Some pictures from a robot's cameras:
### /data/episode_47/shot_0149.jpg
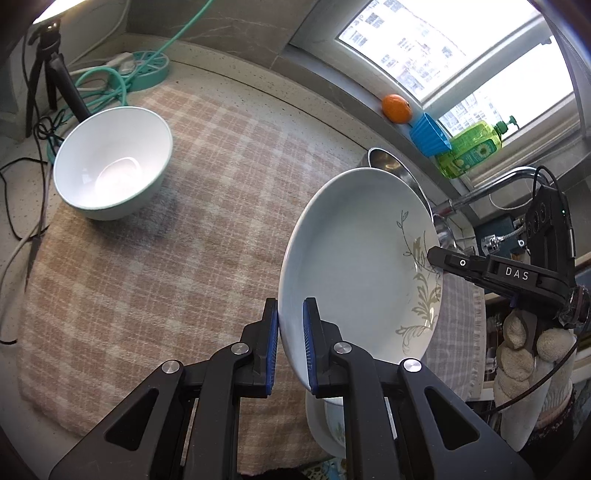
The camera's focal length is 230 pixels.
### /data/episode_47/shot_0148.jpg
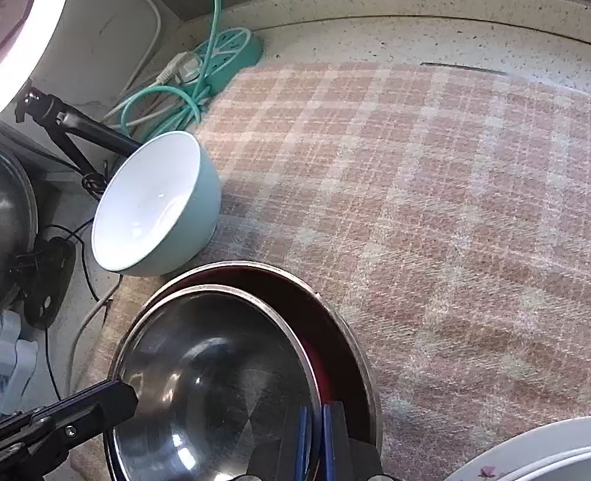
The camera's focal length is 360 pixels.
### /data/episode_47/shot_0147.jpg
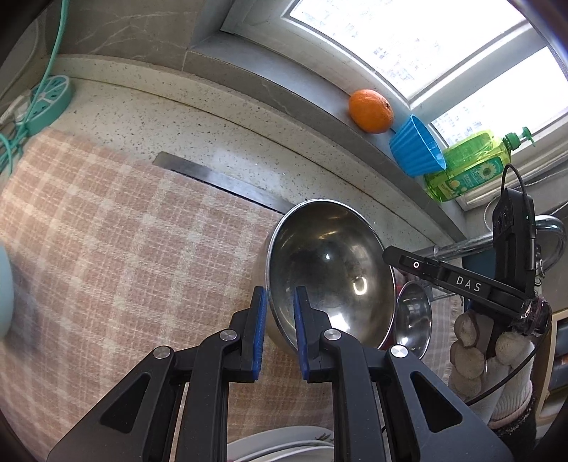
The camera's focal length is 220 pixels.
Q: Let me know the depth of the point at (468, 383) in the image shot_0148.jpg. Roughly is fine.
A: Roughly 16 centimeters
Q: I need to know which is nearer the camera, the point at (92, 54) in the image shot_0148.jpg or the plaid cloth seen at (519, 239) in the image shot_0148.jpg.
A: The plaid cloth seen at (519, 239) in the image shot_0148.jpg
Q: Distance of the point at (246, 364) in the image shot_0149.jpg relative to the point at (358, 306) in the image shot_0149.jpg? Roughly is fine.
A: Roughly 12 centimeters
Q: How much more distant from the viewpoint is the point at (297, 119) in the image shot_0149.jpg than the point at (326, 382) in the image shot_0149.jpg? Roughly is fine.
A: Roughly 33 centimeters
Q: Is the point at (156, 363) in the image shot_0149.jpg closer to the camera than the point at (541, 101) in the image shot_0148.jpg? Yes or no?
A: Yes
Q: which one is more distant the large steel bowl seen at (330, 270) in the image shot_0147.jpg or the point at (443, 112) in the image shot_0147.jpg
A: The point at (443, 112) in the image shot_0147.jpg
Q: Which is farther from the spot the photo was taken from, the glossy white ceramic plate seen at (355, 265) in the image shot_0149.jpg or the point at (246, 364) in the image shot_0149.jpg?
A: The glossy white ceramic plate seen at (355, 265) in the image shot_0149.jpg
